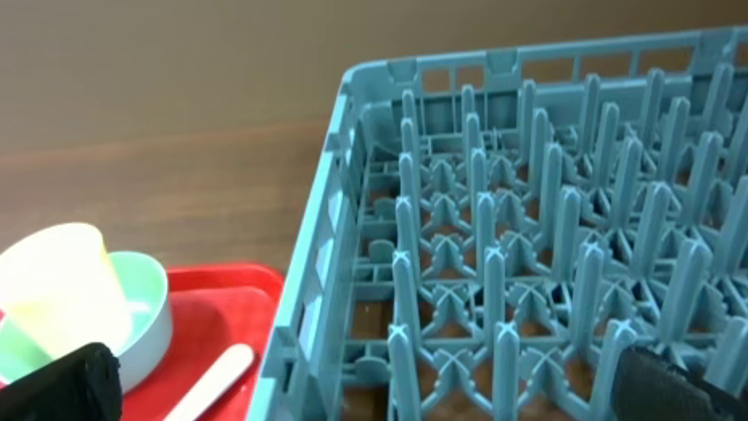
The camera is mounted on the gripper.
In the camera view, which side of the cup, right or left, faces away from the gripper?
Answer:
left
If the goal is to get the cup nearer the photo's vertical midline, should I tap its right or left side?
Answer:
left
